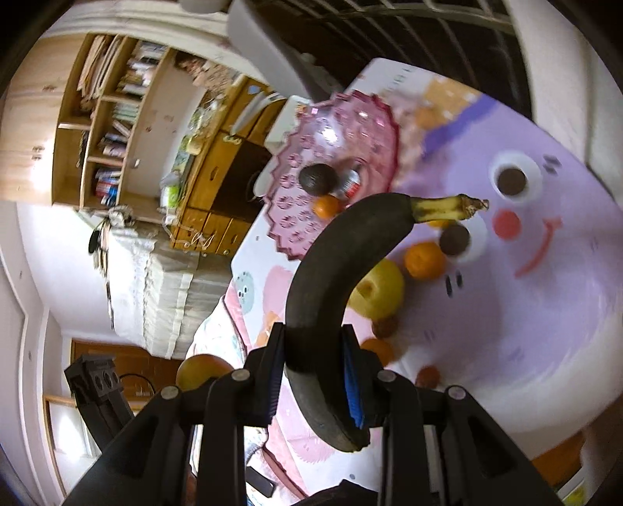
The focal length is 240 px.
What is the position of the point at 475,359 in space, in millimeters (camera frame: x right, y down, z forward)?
(169, 95, 192)

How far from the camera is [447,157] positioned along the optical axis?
0.773ft

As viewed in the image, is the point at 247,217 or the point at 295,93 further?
the point at 247,217

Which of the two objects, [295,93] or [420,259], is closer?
[420,259]

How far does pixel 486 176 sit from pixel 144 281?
195.9 cm

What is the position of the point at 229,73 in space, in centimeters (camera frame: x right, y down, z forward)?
(-45.1, -106.3, 92.0)

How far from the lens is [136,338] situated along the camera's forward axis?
6.400ft

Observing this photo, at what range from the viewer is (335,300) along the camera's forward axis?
103mm

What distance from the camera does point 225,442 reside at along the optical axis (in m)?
0.048

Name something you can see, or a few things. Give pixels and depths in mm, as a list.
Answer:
- pink bowl (350, 124): 324 mm
- blackened banana (334, 272): 102 mm

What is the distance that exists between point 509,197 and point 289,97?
2.826 ft

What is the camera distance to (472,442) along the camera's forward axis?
0.043 m

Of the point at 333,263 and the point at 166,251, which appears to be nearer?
the point at 333,263

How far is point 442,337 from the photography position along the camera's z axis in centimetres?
22.5

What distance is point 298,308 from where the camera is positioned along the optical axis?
4.15 inches

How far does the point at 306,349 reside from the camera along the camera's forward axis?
0.334ft

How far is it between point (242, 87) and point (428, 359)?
120.2 cm

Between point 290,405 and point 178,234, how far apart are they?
4.232 feet
